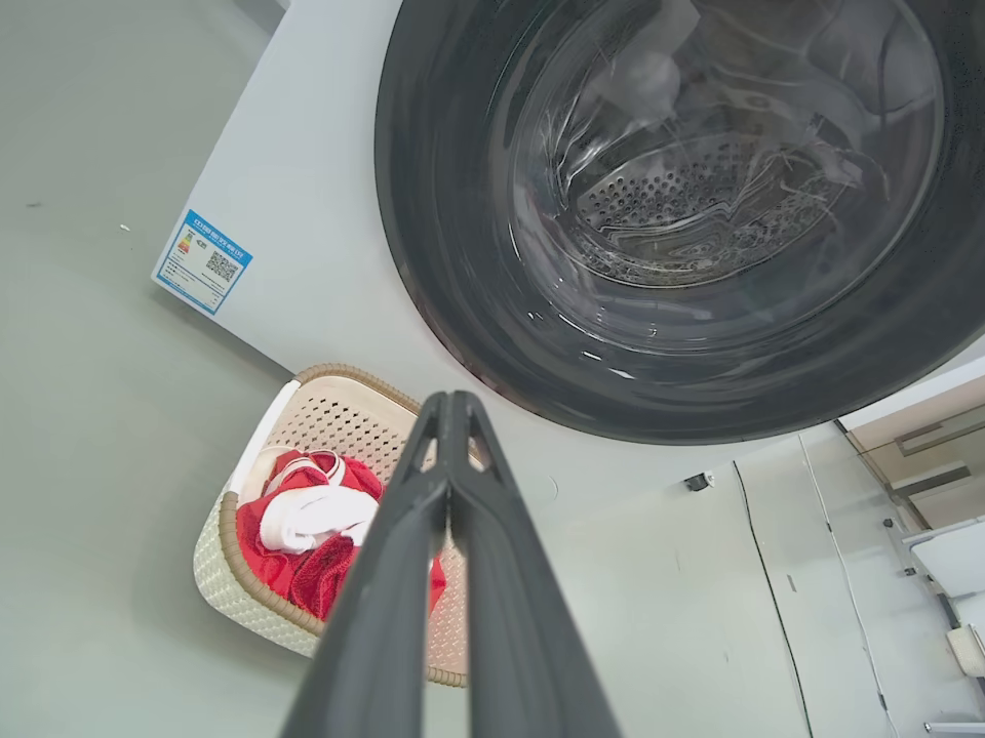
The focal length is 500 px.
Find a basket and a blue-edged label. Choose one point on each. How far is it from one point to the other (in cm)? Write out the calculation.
Basket: at (337, 411), depth ≈ 52.7 cm
Blue-edged label: at (204, 262), depth ≈ 50.4 cm
Gap in the image plane ≈ 20.4 cm
Depth gap = 52.7 - 50.4 = 2.3 cm
Distance = sqrt(gap in the image plane^2 + depth gap^2) = sqrt(20.4^2 + 2.3^2) = 20.5 cm
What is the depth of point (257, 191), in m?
0.439
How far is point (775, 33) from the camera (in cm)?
31.9
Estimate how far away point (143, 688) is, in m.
0.384
